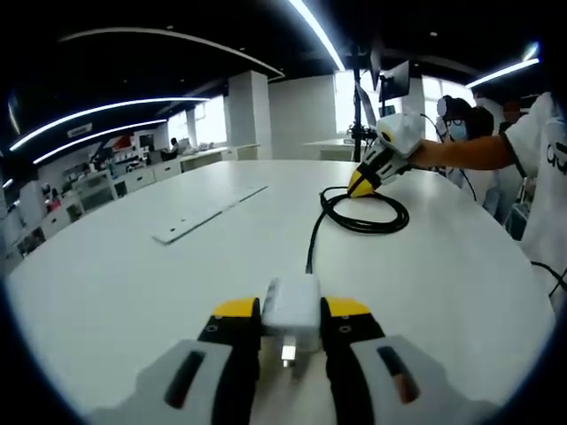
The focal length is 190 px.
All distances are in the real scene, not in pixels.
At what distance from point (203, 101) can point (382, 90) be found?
5782 mm

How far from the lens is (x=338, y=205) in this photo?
1.106 ft

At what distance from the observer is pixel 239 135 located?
430.8cm

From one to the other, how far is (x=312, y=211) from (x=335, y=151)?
6.638 feet

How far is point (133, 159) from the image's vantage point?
436.3 centimetres

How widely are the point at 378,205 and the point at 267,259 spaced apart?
0.24 metres

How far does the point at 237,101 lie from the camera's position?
3.98 metres

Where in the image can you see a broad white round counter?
[133,283]

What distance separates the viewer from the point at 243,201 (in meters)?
0.39

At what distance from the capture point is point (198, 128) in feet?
17.82

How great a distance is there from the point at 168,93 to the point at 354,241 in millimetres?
5809

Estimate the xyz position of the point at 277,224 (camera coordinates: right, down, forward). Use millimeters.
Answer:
(-15, 19, 283)

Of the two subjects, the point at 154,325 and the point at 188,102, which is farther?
the point at 188,102

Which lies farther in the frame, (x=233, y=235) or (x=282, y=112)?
(x=282, y=112)

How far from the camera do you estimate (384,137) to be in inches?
10.99

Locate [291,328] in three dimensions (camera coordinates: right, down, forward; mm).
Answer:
(2, 59, 81)

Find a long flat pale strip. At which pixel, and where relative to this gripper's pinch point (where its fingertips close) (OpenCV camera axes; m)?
(208, 212), offset (-0.150, -0.049, 0.214)

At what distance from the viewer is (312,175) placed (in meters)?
0.57
